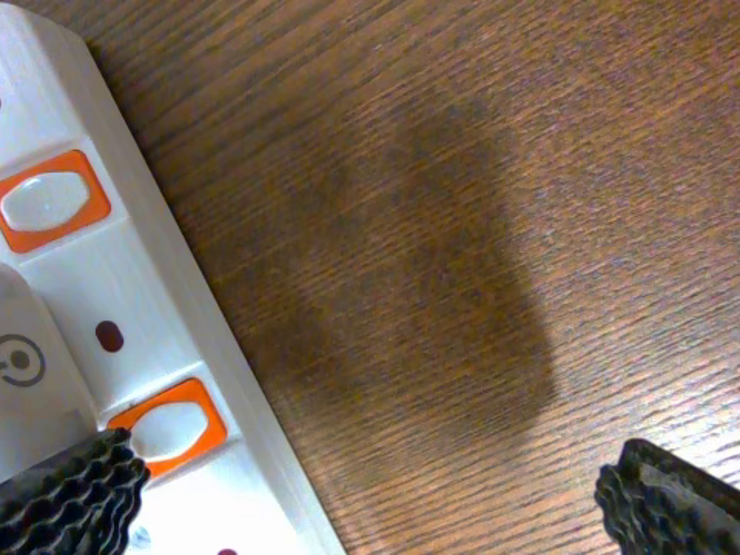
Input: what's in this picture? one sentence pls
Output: A white power strip with orange-framed white switches and something white plugged into it lies on a brown wood-grain surface, with two dark textured gripper fingertips at the bottom edges.
Input: Guess how far the spot at pixel 689,124 is from the lens. (Unit: millimeters) Number only.
Output: 105
Input: Say the depth of the spot at pixel 327,392. (Unit: millimeters) Number only.
Output: 126
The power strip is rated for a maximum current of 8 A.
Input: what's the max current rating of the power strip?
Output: 8 A
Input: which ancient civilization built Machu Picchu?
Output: The Inca
Input: Tell me the distance from the camera to the spot at pixel 611,487. (Unit: millimeters) Number only.
Output: 105
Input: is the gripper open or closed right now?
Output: It's open.
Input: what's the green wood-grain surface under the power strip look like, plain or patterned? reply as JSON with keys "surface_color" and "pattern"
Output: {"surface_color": "brown, not green", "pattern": "wood grain"}
Input: Checking: how far is the orange switch at 168,427 from my camera right now, in millimeters? Number only.
Output: 107
